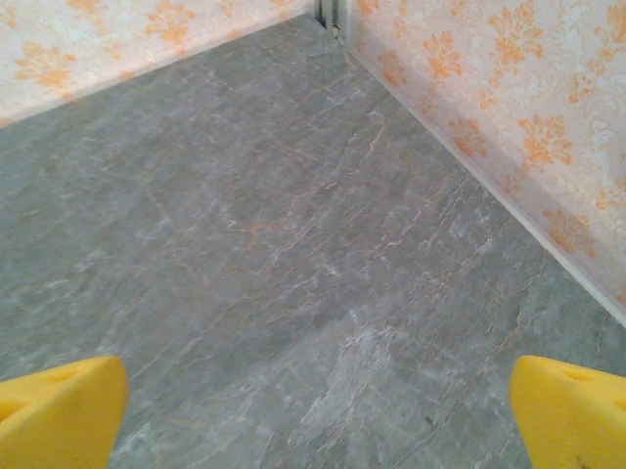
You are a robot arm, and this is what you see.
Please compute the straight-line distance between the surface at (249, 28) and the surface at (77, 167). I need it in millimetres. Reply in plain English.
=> Somewhere around 273 mm.
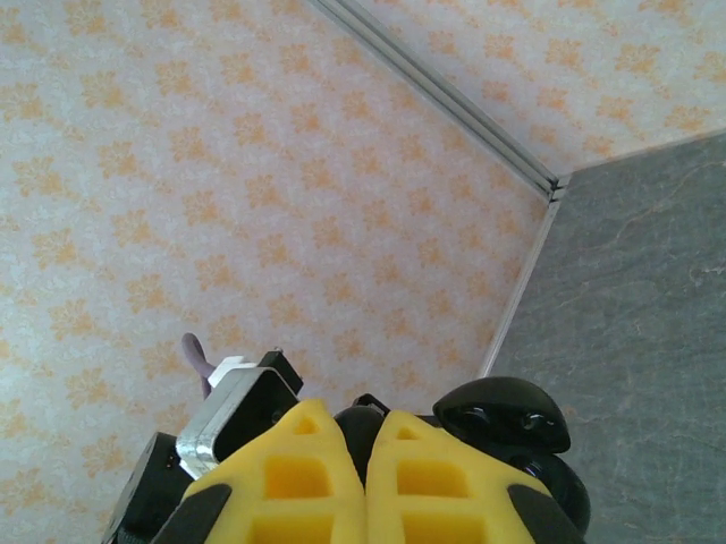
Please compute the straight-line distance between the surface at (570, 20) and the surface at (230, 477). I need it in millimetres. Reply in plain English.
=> Somewhere around 695 mm.
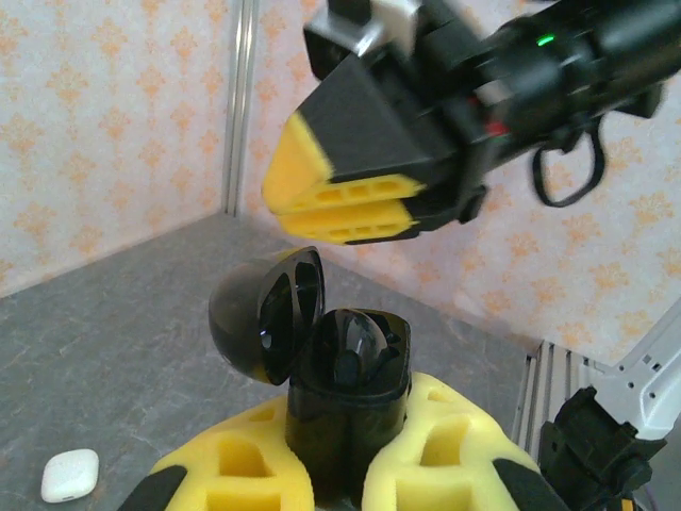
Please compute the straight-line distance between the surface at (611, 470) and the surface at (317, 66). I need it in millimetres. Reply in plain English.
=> Somewhere around 473 mm.
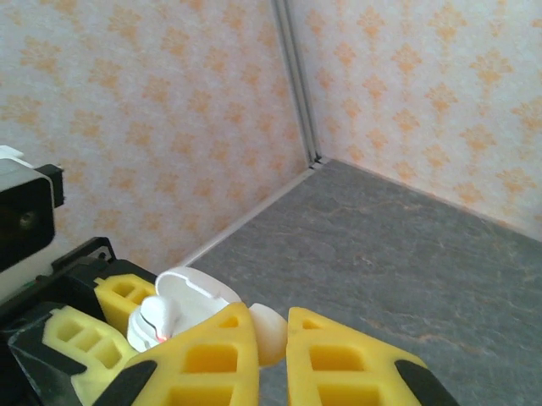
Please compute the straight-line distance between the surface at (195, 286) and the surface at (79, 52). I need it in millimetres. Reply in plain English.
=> Somewhere around 563 mm.
